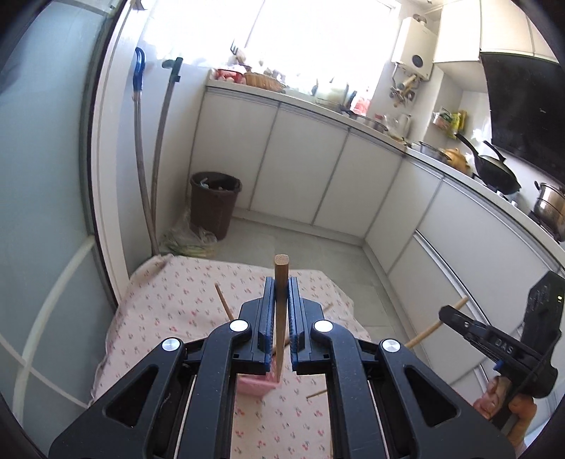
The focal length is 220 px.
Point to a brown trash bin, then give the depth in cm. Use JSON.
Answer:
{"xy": [214, 203], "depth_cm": 96.1}

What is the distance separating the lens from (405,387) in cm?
4.5

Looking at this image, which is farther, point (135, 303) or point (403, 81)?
point (403, 81)

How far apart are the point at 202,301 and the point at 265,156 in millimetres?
883

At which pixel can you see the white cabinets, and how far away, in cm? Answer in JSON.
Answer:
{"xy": [300, 169], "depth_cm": 119.0}

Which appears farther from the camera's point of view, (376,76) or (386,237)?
(376,76)

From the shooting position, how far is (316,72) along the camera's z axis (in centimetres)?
137.2

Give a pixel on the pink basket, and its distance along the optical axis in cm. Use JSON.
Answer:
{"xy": [255, 382], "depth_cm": 26.7}

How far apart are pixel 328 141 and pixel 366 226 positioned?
0.645 m

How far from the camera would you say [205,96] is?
0.938 meters

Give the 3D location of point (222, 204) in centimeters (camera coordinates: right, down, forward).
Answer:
(-28.1, -12.1, 98.4)

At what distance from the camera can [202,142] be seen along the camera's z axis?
107.0 centimetres

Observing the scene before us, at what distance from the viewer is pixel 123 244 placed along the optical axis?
0.543 m

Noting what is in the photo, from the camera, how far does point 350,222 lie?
1399 millimetres

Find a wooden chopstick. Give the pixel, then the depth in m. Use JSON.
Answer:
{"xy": [281, 311], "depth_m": 0.119}

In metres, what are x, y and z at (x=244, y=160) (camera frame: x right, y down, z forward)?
(-0.207, -0.383, 1.144)

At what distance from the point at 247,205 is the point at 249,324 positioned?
1.243 metres

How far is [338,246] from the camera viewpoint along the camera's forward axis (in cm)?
144.8

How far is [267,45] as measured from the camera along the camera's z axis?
126.7cm

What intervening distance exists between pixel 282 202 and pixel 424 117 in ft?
4.399

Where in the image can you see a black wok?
(494, 169)

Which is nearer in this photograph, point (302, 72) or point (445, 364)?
point (445, 364)
